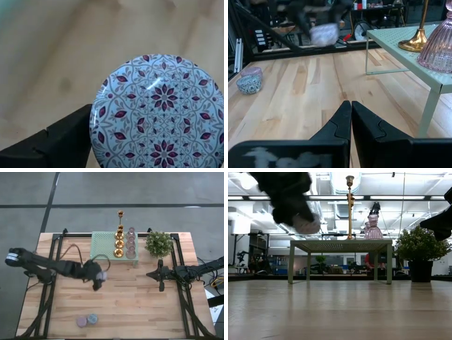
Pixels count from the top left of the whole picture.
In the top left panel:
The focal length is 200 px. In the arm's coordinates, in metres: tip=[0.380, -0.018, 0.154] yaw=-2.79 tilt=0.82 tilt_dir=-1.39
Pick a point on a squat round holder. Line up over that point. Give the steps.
Squat round holder: at (160, 116)
Going straight down, the gripper lands at: (155, 113)
Error right in the image ≈ -0.004 m
Error up in the image ≈ -0.009 m
Image right, in the arm's axes = (cos(yaw), sin(yaw)) = (cos(-2.79), sin(-2.79)) = (-0.939, -0.344)
Image up, in the arm's axes = (-sin(yaw), cos(yaw)) = (0.344, -0.939)
Move = error right × image right + error up × image up = -0.004 × (-0.939, -0.344) + (-0.009) × (0.344, -0.939) = (0.001, 0.010) m
Goal = tip + move = (0.380, -0.018) + (0.001, 0.010) = (0.381, -0.008) m
Distance to move = √(0.001² + 0.010²) = 0.010 m
Lined up already (within 0.02 m)? 0.010 < 0.02, so yes
